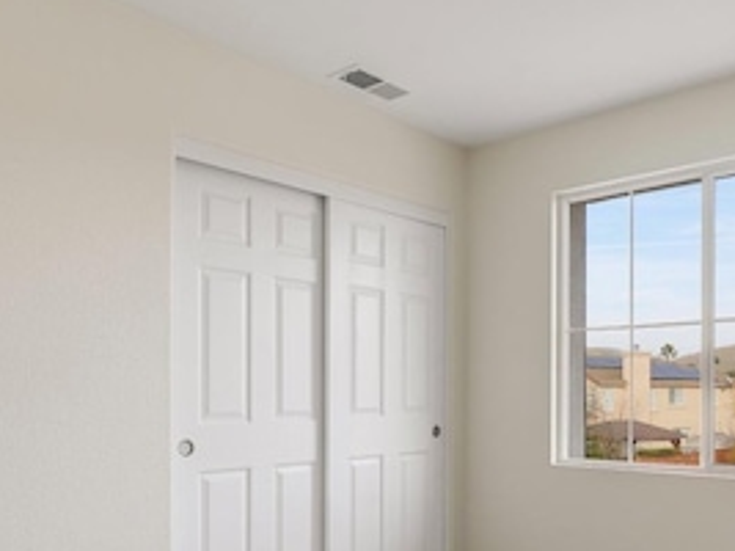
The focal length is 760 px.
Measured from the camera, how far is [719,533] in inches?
119

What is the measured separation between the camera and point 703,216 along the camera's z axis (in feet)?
11.1

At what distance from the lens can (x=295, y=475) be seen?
3.50m

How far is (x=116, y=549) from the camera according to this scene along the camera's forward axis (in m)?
2.80

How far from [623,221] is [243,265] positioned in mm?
1835

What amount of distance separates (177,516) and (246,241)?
3.87 ft

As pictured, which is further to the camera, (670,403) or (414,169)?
(414,169)

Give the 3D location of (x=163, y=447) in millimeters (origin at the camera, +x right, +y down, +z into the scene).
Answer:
(-745, 666, 2976)

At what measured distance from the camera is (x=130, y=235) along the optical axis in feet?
9.85

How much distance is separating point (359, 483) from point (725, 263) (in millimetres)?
2033

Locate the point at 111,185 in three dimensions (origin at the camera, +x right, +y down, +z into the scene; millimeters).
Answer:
(-871, -286, 2983)

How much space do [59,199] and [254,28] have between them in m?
0.98

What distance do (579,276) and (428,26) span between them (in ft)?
5.04

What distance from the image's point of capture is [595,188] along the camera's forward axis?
3.82 meters

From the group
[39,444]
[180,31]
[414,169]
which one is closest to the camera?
[39,444]

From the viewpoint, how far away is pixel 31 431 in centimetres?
266

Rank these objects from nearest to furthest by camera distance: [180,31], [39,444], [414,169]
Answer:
1. [39,444]
2. [180,31]
3. [414,169]

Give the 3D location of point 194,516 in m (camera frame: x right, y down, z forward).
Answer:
(-0.68, 0.99, 3.13)

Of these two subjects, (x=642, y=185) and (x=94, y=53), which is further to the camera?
(x=642, y=185)

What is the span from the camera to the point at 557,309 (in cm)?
387

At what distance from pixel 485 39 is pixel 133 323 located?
1715mm

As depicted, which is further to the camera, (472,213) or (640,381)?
(472,213)

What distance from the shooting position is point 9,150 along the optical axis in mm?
2767
